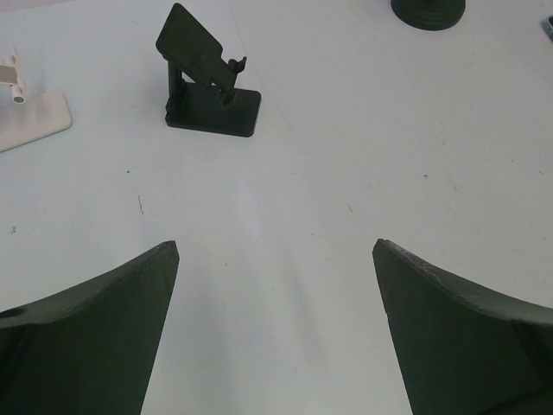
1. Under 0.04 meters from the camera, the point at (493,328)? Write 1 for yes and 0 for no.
0
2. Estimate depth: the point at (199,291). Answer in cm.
Around 34.4 centimeters.
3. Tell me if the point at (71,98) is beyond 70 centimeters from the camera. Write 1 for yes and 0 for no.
0
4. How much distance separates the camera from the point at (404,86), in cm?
The depth is 46.2 centimeters.
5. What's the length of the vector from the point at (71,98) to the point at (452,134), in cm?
I get 50.2 centimeters.
